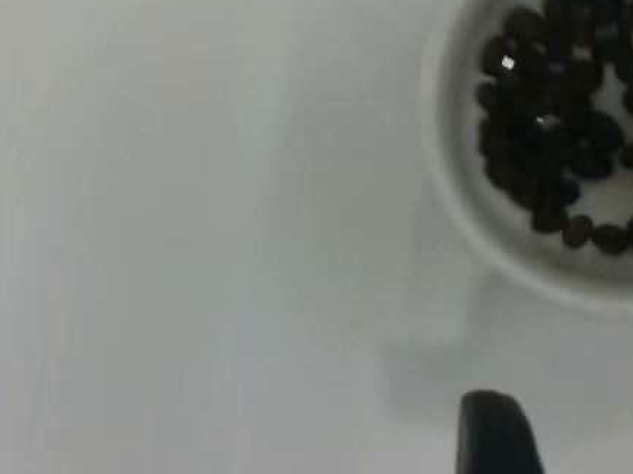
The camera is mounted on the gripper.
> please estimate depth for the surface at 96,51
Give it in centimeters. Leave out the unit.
29.1
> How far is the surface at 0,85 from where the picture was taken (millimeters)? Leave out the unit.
302
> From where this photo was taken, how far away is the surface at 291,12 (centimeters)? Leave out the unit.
27.0
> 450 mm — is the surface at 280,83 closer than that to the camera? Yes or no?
Yes.
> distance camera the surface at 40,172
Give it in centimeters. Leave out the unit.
30.0
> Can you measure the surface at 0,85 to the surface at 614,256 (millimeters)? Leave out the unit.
203
